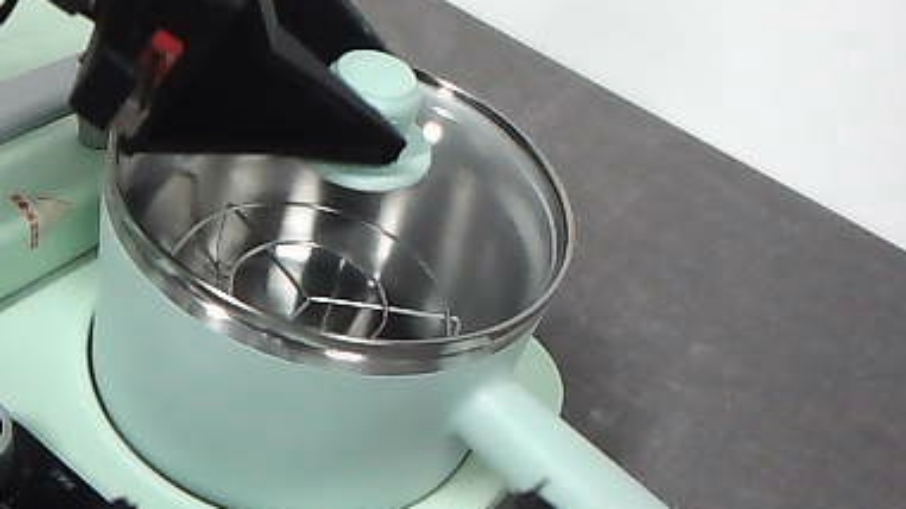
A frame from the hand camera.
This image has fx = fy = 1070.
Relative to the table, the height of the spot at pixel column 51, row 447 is 5.4 cm.
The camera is 35.7 cm above the table.
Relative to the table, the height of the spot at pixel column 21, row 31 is 8.9 cm.
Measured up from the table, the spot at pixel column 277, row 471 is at 7.9 cm.
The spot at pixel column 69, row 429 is 5.3 cm above the table.
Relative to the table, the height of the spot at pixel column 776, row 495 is 0.0 cm.
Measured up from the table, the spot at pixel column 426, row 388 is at 12.3 cm.
